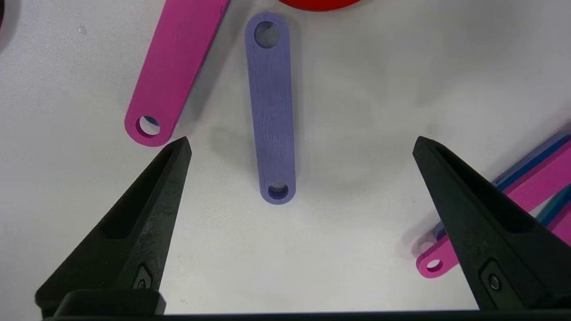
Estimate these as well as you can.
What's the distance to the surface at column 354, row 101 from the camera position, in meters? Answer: Approximately 0.135 m.
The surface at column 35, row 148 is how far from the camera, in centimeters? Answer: About 13.3 cm from the camera.
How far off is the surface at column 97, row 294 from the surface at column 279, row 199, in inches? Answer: Roughly 3.7 in.
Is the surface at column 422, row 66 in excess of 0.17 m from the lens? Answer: no
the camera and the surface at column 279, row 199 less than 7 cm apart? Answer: no
